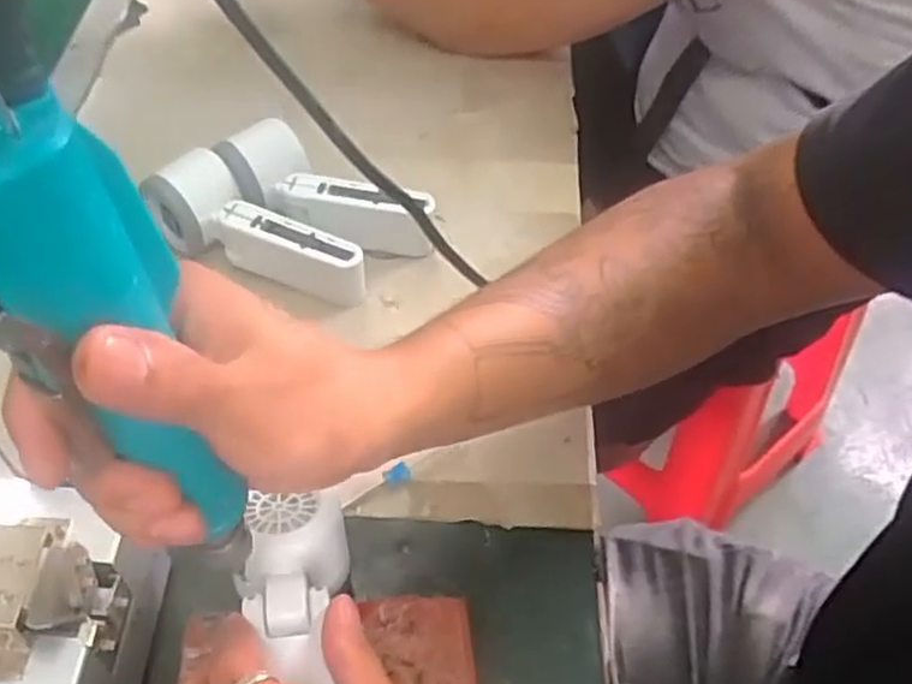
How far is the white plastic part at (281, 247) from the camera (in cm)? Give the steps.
Endpoints: (216, 225), (365, 282)
Real size ≈ 10.5 cm
Size in the image = √((365 - 216)² + (282 - 225)²) = 160 px
Focal length ≈ 820 px
Distance = focal length × real size / size in the image = 820 × 10.5 / 160 = 53.8 cm
